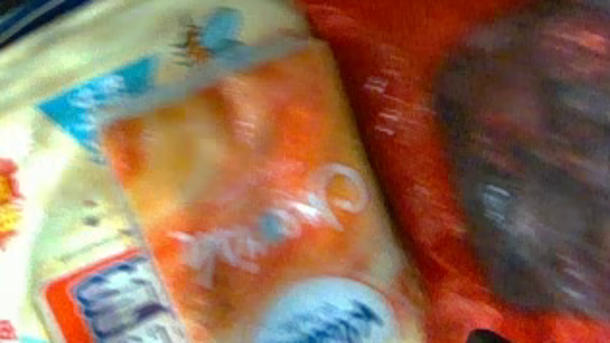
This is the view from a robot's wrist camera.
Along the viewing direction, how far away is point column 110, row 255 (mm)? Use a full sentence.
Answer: From where the picture was taken, point column 110, row 255 is about 148 millimeters away.
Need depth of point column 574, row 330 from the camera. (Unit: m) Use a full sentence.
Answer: Point column 574, row 330 is at a depth of 0.155 meters.
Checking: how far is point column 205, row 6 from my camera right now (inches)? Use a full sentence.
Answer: The range from the camera to point column 205, row 6 is 5.5 inches.
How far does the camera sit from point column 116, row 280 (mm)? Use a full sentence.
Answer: The distance from the camera to point column 116, row 280 is 149 millimeters.
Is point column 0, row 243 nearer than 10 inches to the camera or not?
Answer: Yes
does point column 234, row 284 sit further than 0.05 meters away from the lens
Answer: Yes
